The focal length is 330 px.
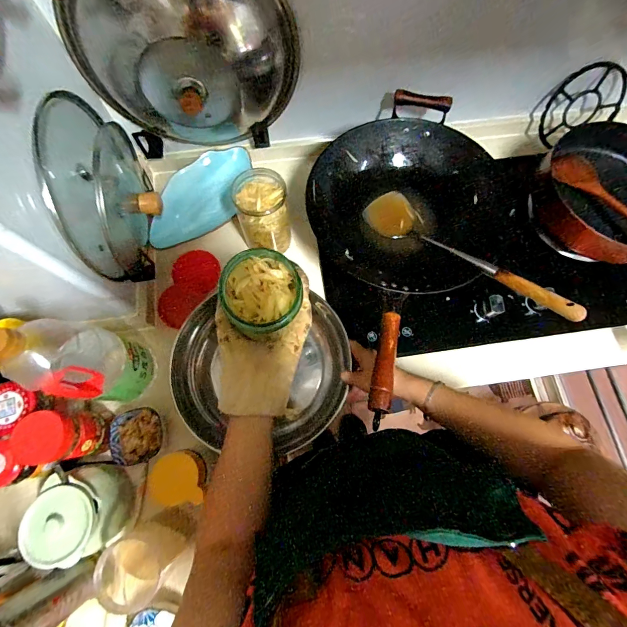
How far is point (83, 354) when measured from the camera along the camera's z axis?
0.470 metres

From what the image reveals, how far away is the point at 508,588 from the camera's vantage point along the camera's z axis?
0.696ft

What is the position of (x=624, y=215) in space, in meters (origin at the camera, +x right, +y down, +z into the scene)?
(0.579, -0.183, 0.616)

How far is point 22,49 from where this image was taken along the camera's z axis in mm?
427

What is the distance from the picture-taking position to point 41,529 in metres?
0.463

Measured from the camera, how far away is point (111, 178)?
0.538 meters

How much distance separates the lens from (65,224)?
460 millimetres

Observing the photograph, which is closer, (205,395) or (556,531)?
(556,531)

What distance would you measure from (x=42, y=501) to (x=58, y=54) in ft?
2.198

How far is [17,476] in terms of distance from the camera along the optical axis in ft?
1.563

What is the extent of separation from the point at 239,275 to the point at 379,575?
309mm

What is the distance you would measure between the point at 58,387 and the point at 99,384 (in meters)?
0.070

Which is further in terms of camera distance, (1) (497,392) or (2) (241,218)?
(1) (497,392)

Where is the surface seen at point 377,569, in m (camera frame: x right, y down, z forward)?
(0.048, 0.195, 0.252)

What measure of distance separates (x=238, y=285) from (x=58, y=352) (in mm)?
268

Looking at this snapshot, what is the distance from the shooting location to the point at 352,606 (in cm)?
22.9

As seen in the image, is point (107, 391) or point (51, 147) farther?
point (107, 391)

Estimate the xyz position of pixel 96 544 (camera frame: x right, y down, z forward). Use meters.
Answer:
(-0.324, 0.345, 0.493)

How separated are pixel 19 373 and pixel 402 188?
0.690m

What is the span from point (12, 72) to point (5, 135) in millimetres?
93

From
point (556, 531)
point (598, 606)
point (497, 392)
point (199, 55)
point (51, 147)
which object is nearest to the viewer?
point (598, 606)

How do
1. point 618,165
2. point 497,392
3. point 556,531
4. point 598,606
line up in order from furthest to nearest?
point 497,392 → point 618,165 → point 556,531 → point 598,606

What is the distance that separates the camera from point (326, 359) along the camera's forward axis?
629 mm
